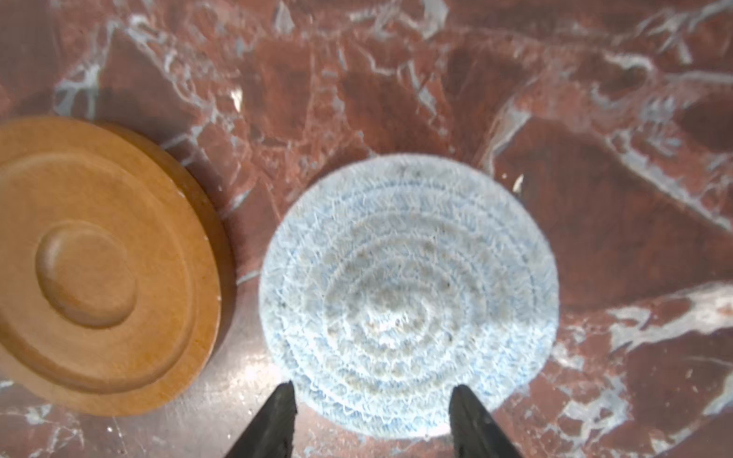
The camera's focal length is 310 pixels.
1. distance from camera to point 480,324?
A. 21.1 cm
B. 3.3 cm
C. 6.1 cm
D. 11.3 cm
D
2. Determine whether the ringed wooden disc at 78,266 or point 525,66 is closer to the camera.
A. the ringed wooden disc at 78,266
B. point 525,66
B
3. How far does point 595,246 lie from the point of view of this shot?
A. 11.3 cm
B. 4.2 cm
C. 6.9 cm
A
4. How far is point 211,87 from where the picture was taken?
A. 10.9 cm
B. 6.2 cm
A
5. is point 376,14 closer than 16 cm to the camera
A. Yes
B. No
A
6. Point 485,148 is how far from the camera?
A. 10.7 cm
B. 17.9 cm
A
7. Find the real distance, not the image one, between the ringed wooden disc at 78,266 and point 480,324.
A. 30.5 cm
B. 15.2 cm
B
